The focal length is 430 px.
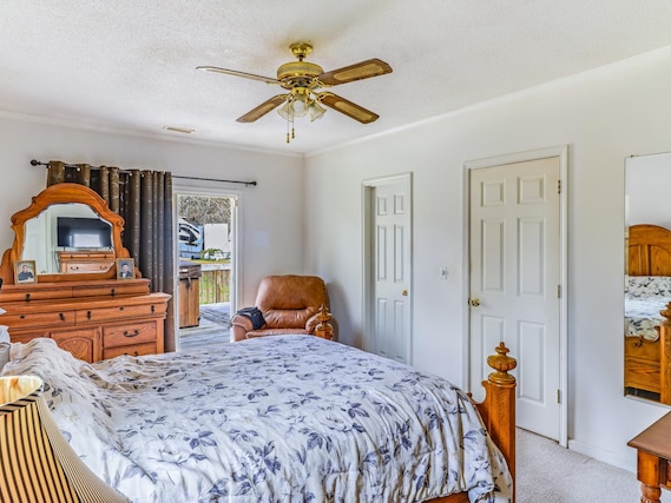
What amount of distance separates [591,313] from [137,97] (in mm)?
3592

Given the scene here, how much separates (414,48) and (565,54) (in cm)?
91

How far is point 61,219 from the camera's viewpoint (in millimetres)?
3921

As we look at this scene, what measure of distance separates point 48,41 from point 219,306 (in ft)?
14.6

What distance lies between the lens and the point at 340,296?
16.5 ft

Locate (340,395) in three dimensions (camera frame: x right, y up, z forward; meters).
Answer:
(0.02, -0.62, 1.86)

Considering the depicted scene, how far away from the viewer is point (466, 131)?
3622 mm

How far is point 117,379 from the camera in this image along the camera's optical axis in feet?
6.85

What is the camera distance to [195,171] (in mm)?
4729

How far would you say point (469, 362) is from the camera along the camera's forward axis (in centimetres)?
365

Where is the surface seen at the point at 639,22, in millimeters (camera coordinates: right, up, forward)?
(1535, 1154, 2187)

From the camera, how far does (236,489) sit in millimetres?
1373

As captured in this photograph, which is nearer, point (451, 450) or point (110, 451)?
point (110, 451)

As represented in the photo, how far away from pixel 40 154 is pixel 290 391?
3471 mm

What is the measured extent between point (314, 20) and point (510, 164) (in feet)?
6.35

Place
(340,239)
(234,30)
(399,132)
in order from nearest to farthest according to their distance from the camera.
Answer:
(234,30)
(399,132)
(340,239)

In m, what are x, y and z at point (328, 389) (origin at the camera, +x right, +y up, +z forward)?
(-0.03, -0.61, 1.93)

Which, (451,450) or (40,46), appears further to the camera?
(40,46)

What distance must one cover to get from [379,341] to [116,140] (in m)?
3.36

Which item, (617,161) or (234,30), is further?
(617,161)

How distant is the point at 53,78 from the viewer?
2.93m

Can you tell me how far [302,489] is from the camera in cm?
147

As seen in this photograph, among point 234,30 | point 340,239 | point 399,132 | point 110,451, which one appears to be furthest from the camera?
point 340,239
